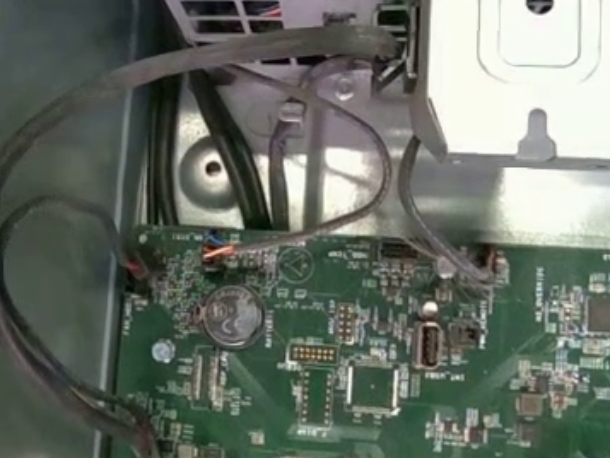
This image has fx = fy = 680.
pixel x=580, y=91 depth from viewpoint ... 153 millimeters
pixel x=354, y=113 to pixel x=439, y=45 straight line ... 100 millimeters
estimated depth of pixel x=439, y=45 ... 155 millimeters
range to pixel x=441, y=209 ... 247 millimeters
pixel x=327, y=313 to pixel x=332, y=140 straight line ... 66 millimeters
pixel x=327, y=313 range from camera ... 230 millimeters
